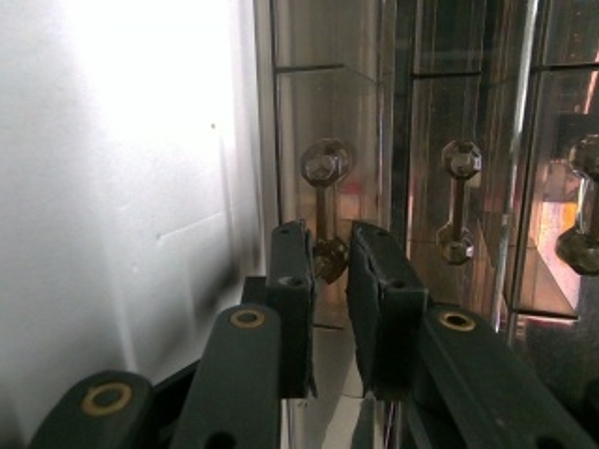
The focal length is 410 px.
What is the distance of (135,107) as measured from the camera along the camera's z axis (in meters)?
0.064

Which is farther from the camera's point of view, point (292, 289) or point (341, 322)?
point (341, 322)

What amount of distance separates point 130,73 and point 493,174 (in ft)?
0.329

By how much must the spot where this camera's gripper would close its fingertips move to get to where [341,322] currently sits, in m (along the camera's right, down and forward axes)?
(0.006, 0.021, 0.000)

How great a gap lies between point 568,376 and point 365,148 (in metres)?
0.085

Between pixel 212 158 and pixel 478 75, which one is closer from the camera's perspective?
pixel 212 158

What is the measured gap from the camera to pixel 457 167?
0.368ft

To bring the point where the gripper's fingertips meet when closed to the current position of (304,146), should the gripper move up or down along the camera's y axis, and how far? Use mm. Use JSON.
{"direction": "up", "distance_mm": 28}

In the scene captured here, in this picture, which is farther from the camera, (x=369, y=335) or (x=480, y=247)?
(x=480, y=247)

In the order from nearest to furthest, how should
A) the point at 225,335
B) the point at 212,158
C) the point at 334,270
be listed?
the point at 225,335 < the point at 212,158 < the point at 334,270

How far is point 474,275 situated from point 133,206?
0.097 metres

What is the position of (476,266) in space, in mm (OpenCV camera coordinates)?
(54, 13, 126)

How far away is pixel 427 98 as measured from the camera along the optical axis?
11.8cm

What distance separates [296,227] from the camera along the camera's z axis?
94 millimetres

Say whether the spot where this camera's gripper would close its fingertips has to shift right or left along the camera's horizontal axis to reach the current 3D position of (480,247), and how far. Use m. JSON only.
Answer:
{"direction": "right", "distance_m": 0.049}

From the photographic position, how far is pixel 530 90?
0.363 ft

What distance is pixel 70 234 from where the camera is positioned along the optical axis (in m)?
0.054

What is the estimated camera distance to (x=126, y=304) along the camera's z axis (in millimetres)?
65

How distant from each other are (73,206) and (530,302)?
12.6cm

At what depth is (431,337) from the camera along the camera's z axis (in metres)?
0.064

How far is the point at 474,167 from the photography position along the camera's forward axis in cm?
11.2

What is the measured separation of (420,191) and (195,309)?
0.248ft

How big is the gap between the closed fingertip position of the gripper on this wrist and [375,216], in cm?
1.8

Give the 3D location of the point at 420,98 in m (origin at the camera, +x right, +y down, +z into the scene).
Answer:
(0.035, -0.037, 0.119)

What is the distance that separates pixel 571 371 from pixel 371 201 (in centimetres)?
7.2

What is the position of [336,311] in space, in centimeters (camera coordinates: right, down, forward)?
(1.0, 2.4, 11.2)

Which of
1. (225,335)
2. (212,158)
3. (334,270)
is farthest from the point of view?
(334,270)
